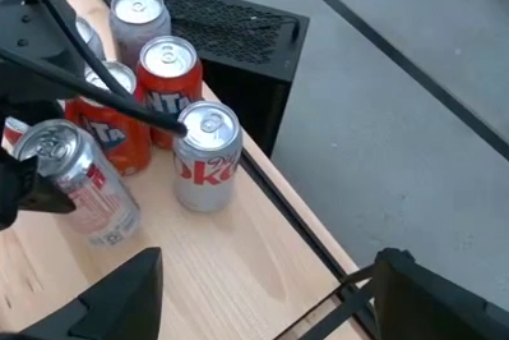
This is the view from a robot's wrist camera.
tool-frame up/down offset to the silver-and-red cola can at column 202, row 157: 42 mm down
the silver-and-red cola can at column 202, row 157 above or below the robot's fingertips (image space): above
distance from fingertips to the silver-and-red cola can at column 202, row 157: 274 mm
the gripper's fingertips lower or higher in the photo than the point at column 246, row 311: higher
